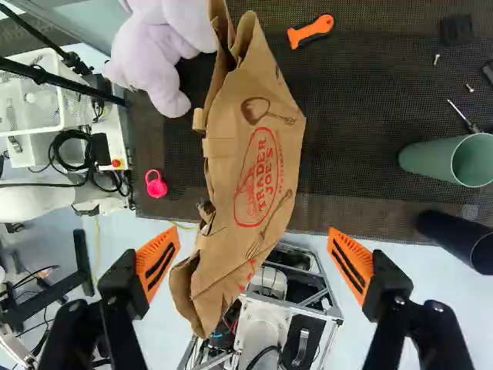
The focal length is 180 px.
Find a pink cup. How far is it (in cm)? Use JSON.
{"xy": [156, 186], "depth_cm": 53.7}
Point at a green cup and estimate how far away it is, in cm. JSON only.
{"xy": [457, 159], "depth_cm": 33.6}
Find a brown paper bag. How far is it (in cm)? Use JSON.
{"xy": [250, 119], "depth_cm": 26.2}
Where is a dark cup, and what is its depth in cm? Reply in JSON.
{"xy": [449, 234], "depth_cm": 37.7}
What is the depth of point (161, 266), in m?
0.142
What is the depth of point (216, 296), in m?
0.267
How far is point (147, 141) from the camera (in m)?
0.541
